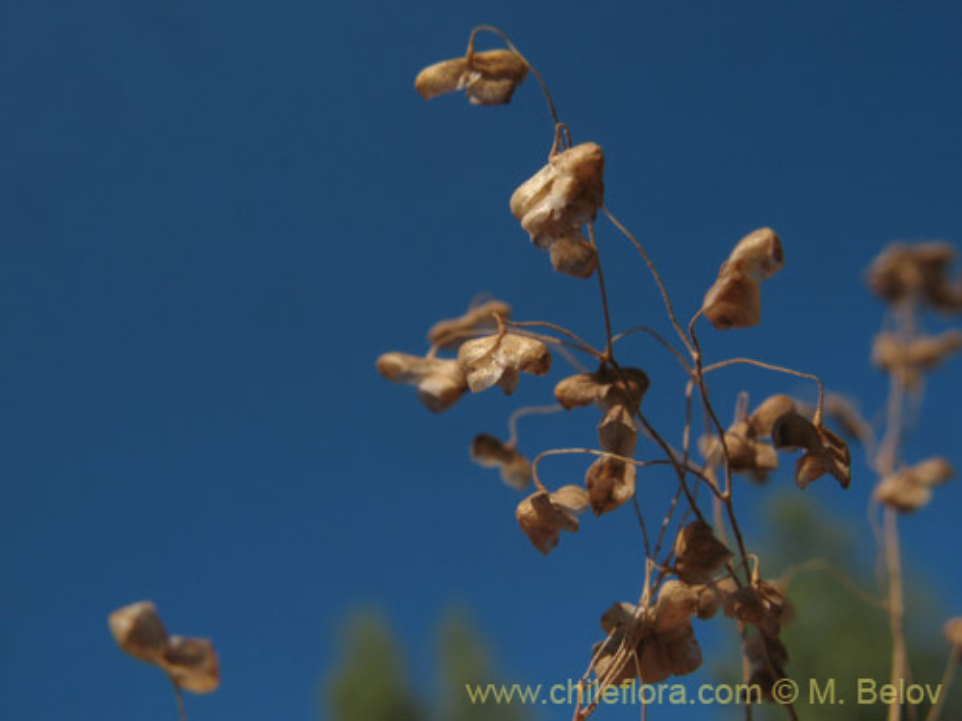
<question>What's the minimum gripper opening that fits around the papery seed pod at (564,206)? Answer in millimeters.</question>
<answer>9 mm</answer>
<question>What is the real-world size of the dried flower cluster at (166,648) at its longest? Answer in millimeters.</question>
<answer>13 mm</answer>
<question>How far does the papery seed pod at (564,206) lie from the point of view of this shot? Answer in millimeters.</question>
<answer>142 mm</answer>
